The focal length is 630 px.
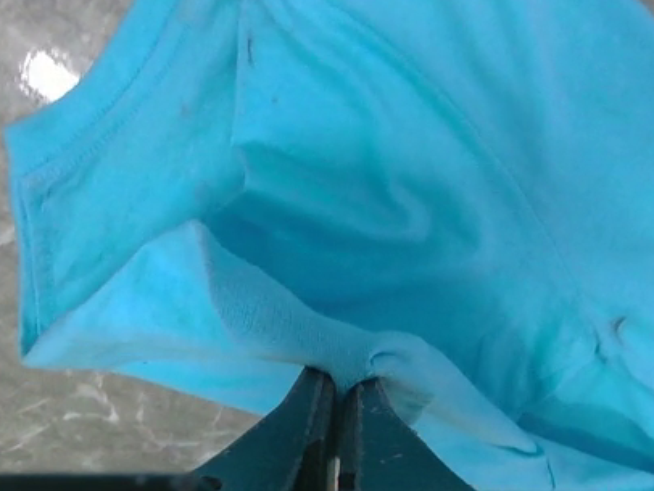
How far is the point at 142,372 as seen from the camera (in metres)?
0.269

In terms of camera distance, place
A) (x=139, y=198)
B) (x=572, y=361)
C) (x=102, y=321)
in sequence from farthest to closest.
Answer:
1. (x=572, y=361)
2. (x=139, y=198)
3. (x=102, y=321)

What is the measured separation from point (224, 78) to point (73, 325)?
10.8 centimetres

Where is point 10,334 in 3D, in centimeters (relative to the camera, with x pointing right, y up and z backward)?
(-13.5, -3.8, -27.6)

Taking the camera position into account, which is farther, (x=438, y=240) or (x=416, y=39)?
(x=438, y=240)

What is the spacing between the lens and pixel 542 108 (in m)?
0.249

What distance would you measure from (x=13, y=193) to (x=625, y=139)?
242mm

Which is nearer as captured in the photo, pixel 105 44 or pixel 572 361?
pixel 105 44

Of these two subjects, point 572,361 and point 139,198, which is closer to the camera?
point 139,198

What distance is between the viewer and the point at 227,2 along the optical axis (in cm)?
23.1

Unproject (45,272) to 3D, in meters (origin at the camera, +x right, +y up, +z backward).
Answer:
(-0.113, -0.012, -0.263)

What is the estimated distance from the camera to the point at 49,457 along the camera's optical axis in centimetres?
29.8

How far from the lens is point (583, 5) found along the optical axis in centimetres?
23.6

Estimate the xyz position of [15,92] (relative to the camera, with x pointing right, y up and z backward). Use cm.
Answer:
(-11.4, 5.6, -24.4)

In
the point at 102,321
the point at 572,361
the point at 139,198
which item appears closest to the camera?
the point at 102,321

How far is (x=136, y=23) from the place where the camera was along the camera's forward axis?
0.235 meters

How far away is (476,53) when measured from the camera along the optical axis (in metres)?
0.241

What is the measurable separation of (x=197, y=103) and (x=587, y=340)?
19.9 centimetres

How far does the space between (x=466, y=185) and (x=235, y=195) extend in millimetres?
93

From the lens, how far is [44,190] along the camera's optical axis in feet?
0.813

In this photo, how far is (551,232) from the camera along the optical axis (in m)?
0.266

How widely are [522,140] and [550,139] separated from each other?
11 millimetres

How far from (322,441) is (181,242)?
0.132 metres
